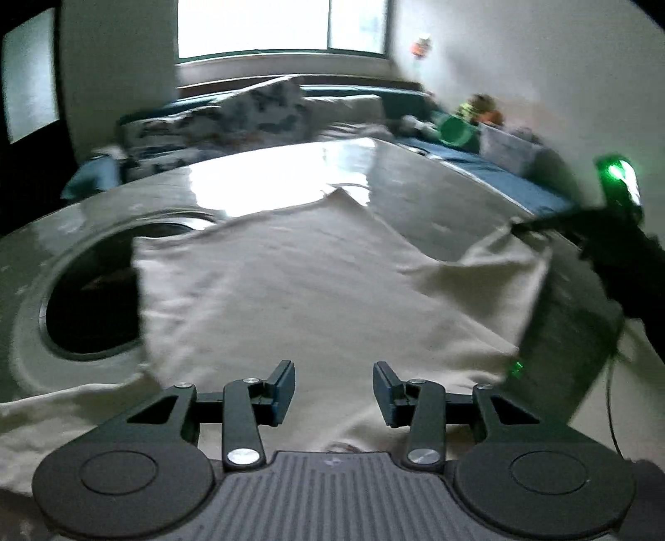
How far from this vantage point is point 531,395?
0.196m

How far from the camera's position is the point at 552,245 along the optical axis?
0.379 metres

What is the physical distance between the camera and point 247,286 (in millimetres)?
269

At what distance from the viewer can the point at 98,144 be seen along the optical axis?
1.364 m

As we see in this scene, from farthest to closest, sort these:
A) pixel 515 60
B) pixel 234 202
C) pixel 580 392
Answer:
pixel 515 60
pixel 234 202
pixel 580 392

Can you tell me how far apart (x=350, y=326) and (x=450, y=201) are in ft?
1.058

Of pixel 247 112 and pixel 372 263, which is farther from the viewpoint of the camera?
pixel 247 112

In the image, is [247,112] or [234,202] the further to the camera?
[247,112]

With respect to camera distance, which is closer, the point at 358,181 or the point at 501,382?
the point at 501,382

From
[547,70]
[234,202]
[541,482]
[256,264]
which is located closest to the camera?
[541,482]

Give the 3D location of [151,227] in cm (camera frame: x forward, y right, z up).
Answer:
(36.2, -25.0, 8.8)

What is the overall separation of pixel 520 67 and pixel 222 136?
2.053m

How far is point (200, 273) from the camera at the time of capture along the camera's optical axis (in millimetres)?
284

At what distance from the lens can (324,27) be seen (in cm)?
209.3

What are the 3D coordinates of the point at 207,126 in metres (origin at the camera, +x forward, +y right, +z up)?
(1.501, -0.742, 0.968)

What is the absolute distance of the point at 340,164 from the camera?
1.794ft

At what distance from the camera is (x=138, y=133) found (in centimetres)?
133.4

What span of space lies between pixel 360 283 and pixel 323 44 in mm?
3034

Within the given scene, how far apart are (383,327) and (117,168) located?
5.506 feet

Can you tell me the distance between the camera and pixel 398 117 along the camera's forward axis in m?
2.128

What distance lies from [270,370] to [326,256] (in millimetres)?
142

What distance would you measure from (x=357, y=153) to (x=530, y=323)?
0.508m

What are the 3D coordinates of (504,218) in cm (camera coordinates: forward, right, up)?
(42.5, 26.9, 11.7)
